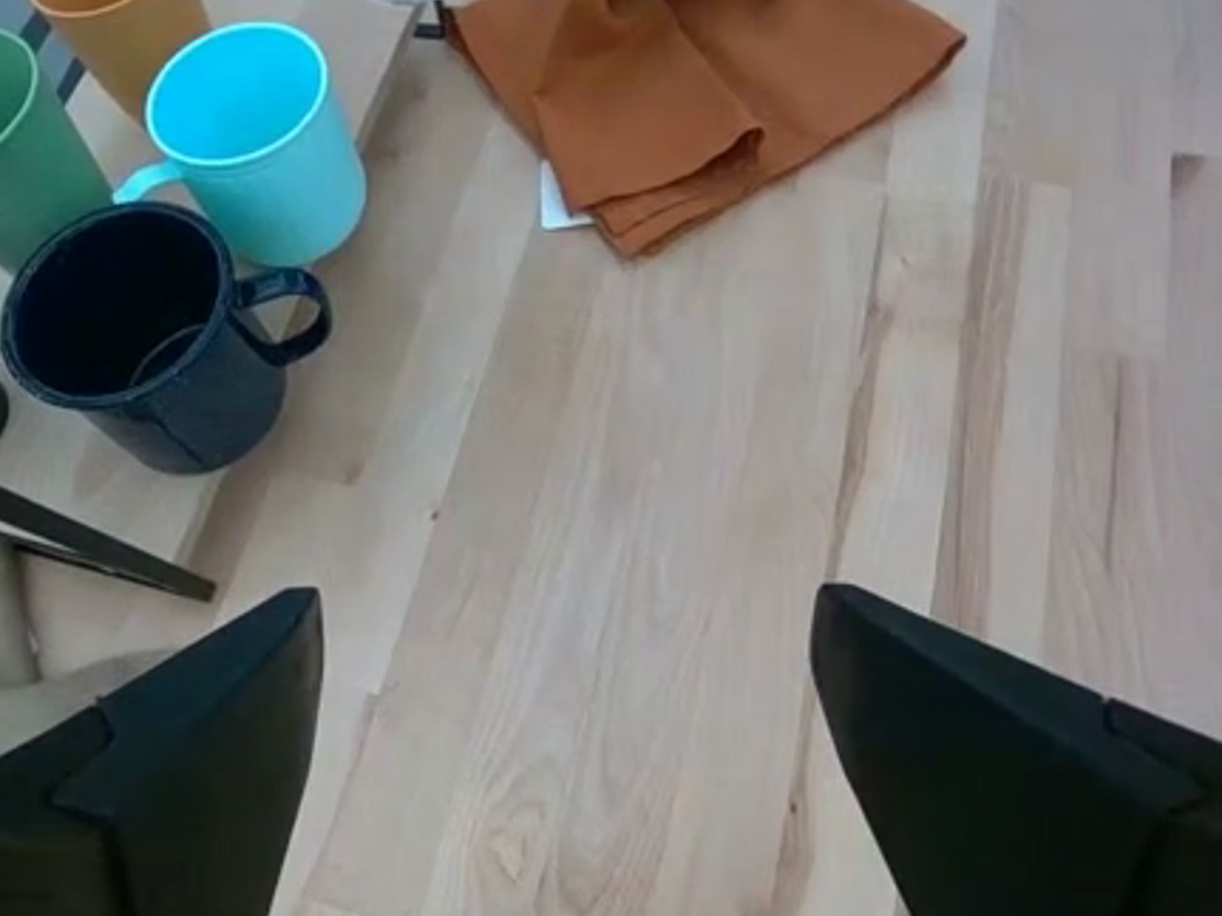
The navy mug at (137, 347) sits 0.452 m from the camera.
In reality, the navy mug at (137, 347) is 0.122 m wide.
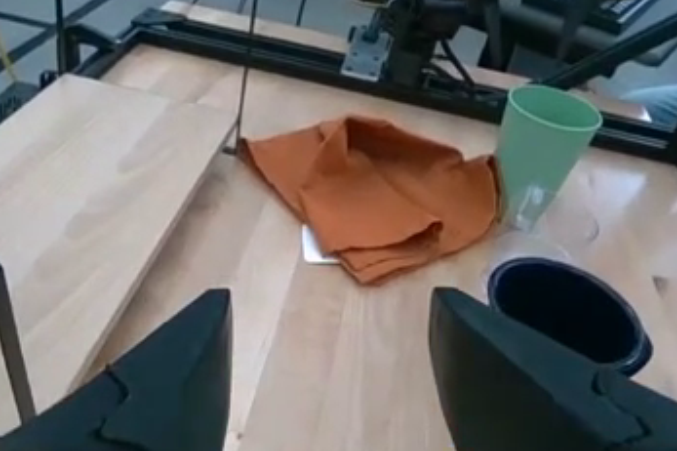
The dark cup at (551, 295) sits 0.459 m from the camera.
In reality, the green cup at (533, 127) is 0.068 m wide.
